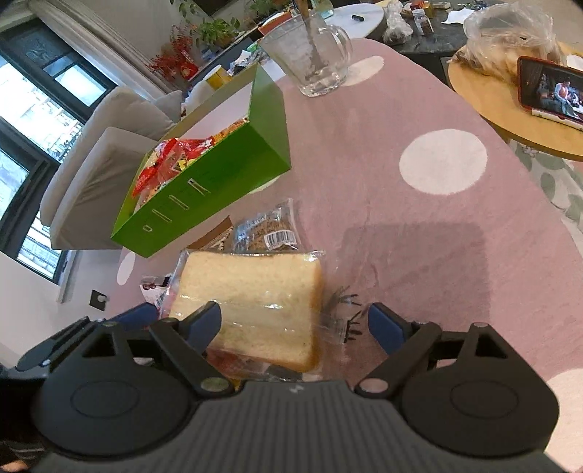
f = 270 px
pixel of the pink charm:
not in this picture
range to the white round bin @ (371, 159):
no white round bin in this image
